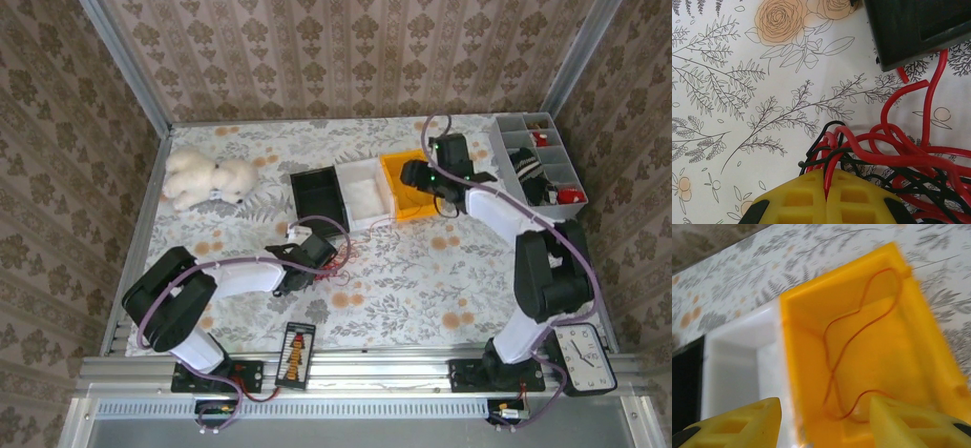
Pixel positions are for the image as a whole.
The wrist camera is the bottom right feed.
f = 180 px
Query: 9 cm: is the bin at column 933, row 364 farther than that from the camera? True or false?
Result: true
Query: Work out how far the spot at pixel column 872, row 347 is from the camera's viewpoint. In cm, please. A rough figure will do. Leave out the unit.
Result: 21
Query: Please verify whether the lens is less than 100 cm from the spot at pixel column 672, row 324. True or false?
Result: true
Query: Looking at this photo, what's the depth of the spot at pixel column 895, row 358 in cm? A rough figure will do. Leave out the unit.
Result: 20
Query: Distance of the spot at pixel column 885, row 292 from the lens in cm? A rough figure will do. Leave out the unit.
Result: 20
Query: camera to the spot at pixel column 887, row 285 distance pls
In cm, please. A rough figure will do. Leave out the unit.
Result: 19
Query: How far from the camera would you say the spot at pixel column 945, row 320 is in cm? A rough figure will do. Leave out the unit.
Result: 19
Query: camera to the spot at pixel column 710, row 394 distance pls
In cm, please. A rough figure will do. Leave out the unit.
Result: 21
